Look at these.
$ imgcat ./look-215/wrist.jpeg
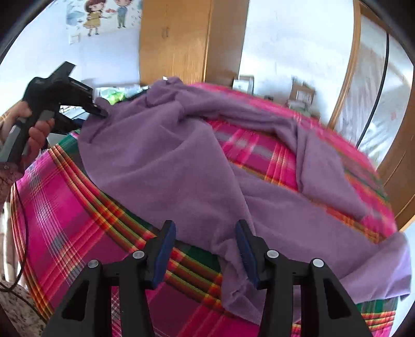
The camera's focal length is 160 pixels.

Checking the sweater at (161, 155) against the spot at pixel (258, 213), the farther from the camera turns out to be the sweater at (161, 155).
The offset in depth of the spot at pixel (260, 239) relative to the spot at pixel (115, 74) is -977 mm.
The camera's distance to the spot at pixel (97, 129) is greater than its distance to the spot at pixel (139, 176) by 63 mm.
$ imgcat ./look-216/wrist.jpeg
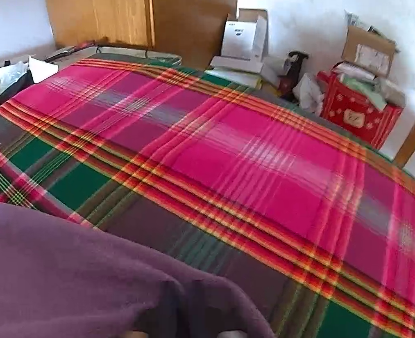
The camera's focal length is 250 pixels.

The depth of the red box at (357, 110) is 762 mm.
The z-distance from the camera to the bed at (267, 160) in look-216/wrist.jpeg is 199 mm.
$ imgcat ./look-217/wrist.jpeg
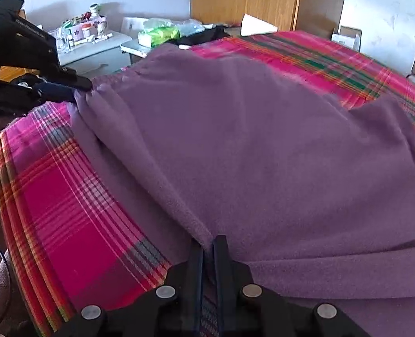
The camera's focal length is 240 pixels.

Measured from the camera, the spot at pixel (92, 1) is 1002 mm away.
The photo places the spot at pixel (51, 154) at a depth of 191 mm.
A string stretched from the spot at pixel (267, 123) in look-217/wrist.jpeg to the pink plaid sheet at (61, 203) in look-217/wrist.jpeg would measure 169 mm.
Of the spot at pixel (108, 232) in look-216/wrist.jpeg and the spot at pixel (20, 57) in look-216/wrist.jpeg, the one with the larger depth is the spot at pixel (20, 57) in look-216/wrist.jpeg.
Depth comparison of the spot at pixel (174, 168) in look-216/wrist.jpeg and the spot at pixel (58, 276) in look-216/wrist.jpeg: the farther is the spot at pixel (174, 168) in look-216/wrist.jpeg.
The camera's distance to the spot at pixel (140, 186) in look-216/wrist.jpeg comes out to 171 mm.
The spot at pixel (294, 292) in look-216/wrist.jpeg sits 125 mm from the camera.
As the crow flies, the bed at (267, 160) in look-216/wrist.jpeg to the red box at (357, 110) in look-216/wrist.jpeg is 773 mm.
